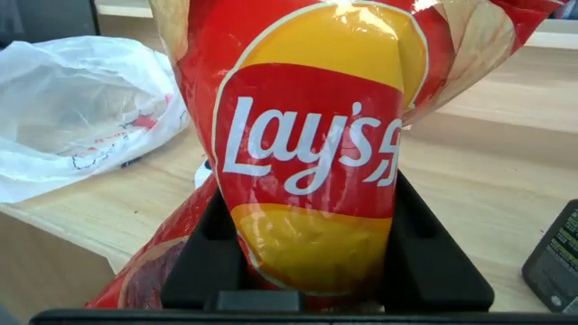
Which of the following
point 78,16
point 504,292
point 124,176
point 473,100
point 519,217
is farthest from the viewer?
point 78,16

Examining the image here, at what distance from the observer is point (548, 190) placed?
15.13 inches

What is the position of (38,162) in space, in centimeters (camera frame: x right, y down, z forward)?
(-36.2, -0.3, 43.1)

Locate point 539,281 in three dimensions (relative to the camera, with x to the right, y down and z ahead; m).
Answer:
(0.232, 0.107, 0.269)

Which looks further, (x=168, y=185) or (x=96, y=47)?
(x=96, y=47)

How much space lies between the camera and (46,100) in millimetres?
531

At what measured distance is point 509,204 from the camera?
1.202ft

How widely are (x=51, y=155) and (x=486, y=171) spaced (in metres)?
0.651

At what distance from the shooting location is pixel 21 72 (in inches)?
18.87

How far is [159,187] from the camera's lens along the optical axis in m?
0.407

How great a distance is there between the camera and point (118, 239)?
33.6 centimetres

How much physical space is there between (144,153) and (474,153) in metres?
0.508

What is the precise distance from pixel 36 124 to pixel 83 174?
21.2 cm

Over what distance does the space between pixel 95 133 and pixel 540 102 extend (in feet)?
2.541

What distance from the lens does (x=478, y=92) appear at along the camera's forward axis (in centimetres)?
52.0

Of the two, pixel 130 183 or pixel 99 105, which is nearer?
pixel 130 183

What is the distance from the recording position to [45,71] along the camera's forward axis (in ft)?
1.650
